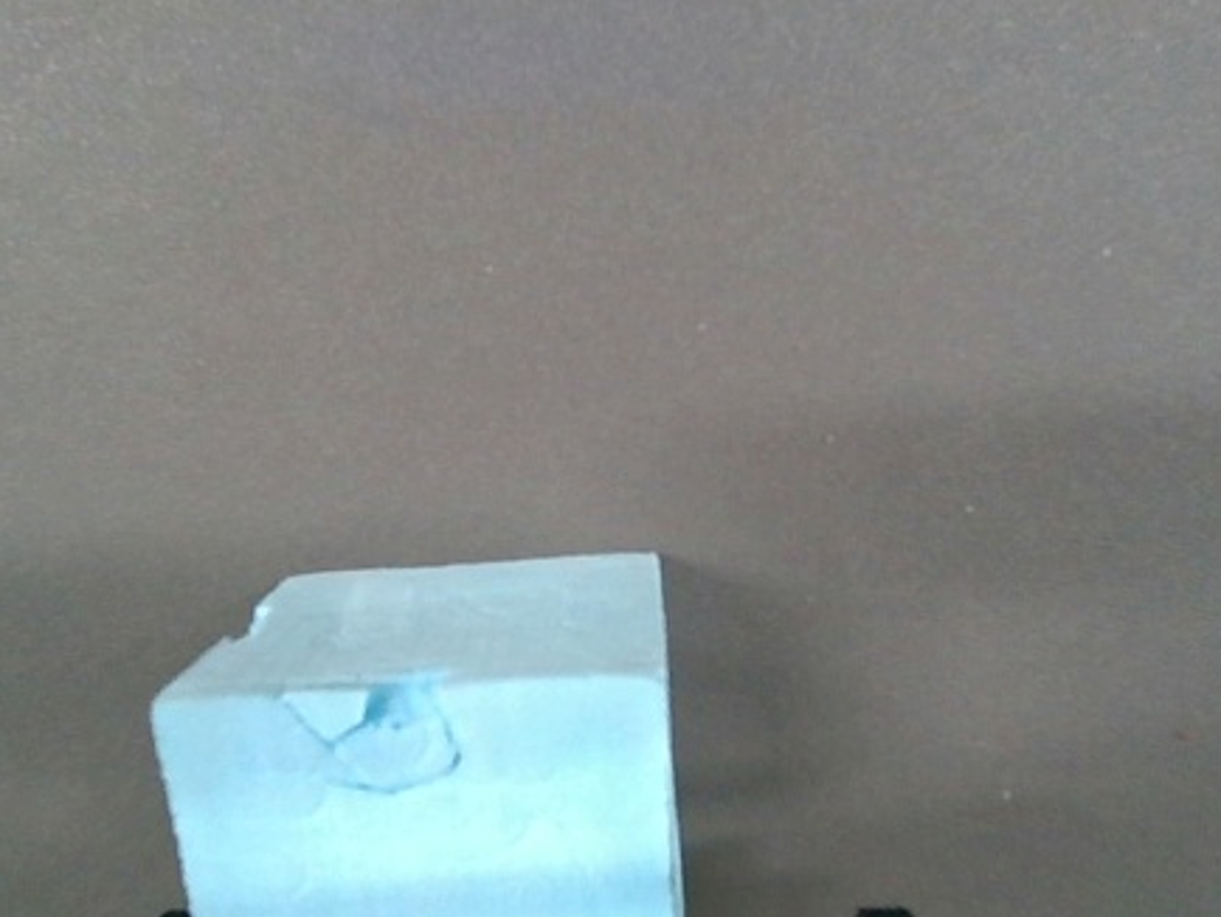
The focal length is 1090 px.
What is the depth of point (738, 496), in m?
0.18
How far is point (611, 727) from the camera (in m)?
0.13
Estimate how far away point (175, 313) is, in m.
0.17
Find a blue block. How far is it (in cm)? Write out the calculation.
Position in the image: (417, 772)
Edge pixels: (182, 859), (676, 825)
Size in the image = √((676 - 182)² + (859 - 825)²) = 495 px
Real size ≈ 6.1 cm
Distance = focal length · real size / size in the image = 1090 · 6.1 / 495 = 13.4 cm
